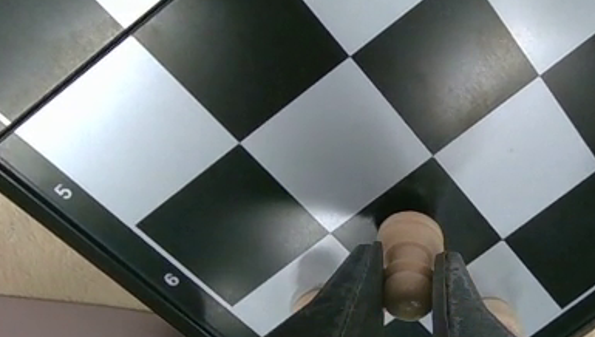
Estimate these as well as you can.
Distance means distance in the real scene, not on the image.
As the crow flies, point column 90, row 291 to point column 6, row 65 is 2.7 inches.
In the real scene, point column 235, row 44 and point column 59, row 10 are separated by 1.3 inches, point to point.
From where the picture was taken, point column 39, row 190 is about 6.4 inches away.
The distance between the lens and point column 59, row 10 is 5.7 inches.
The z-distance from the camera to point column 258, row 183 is 6.3 inches.
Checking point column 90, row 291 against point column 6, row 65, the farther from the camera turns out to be point column 90, row 291.
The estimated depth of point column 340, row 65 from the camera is 5.8 inches.
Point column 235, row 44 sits 5.8 inches from the camera.
